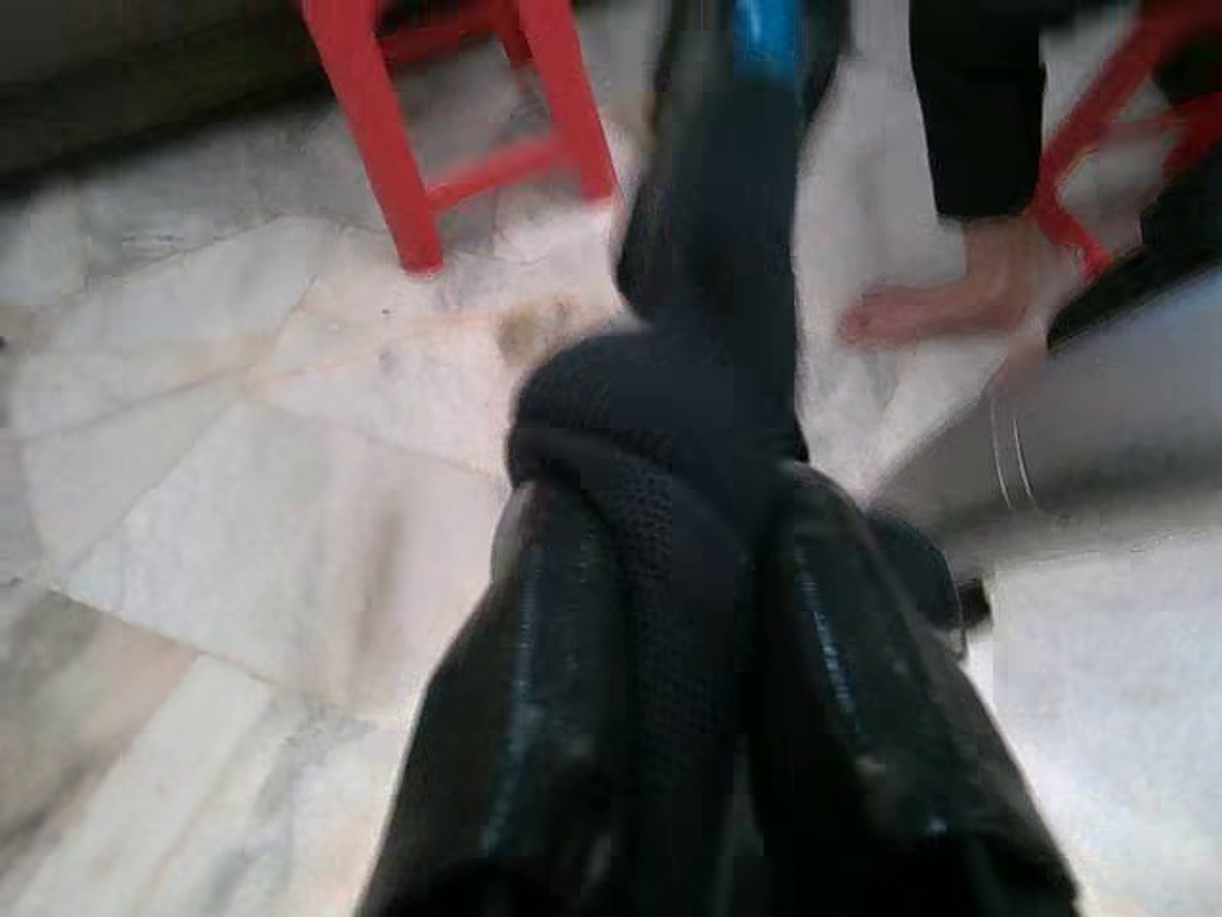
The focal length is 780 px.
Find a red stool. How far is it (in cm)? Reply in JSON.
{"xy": [537, 29], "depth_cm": 89.9}
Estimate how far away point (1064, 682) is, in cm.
79.0
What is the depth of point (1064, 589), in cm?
82.8
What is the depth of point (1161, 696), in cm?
77.5
